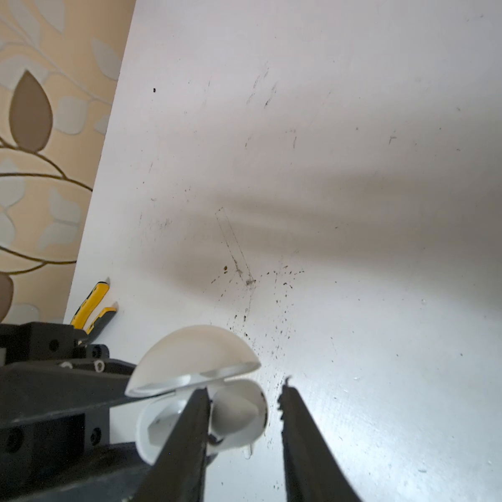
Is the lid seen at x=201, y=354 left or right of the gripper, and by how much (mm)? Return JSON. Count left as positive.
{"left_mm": 13}
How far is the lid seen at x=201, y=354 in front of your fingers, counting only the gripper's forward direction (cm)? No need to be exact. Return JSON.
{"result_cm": 1}
